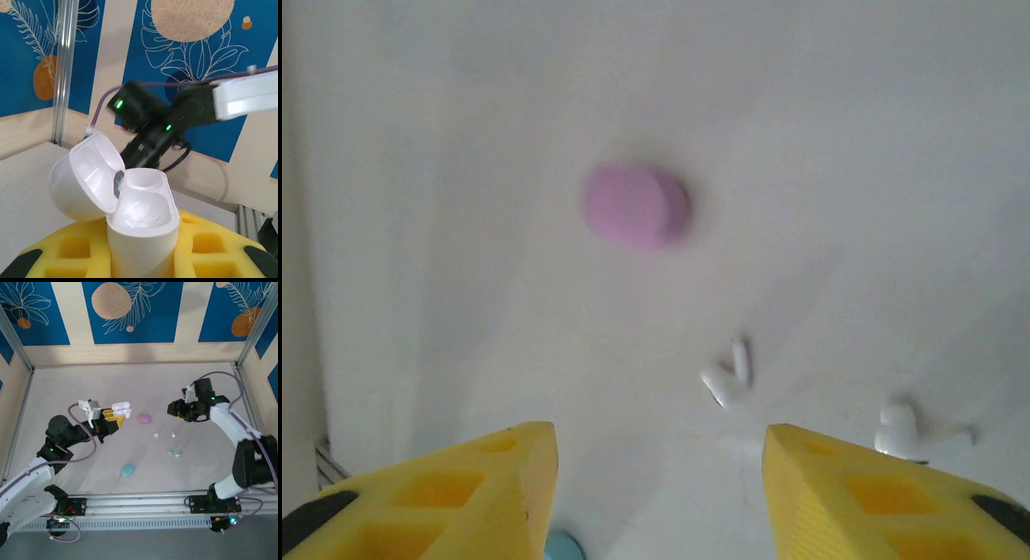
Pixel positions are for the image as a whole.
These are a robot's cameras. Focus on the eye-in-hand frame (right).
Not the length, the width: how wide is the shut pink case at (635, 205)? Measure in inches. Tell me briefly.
1.6 in
